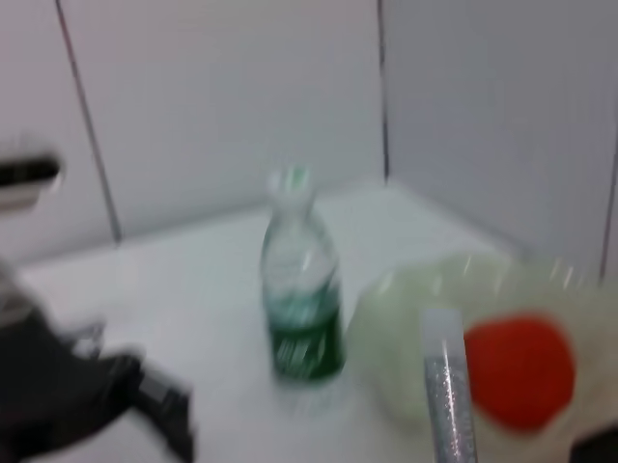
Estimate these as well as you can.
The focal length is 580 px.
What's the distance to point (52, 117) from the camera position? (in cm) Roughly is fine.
74

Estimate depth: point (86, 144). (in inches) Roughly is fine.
30

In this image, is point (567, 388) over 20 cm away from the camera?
Yes

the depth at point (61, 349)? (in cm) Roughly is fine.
34

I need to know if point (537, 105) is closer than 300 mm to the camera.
No

